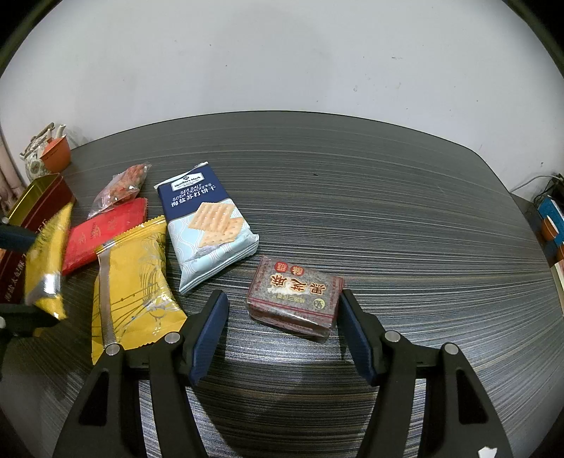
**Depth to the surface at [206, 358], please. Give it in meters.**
Somewhere near 0.07 m.

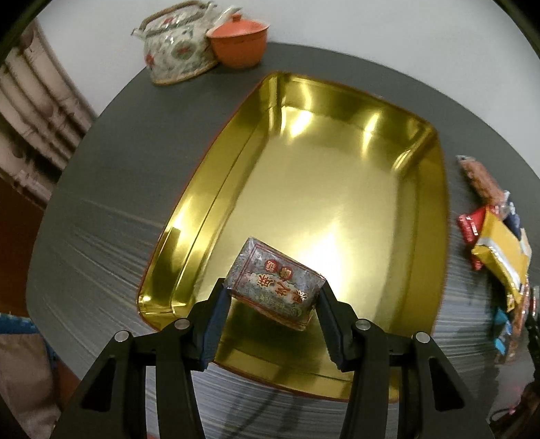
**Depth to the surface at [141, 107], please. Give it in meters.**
Somewhere near 0.24 m.

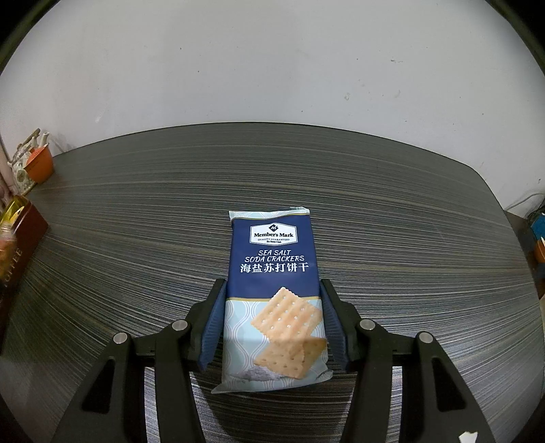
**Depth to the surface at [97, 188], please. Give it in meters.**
Somewhere near 0.21 m.

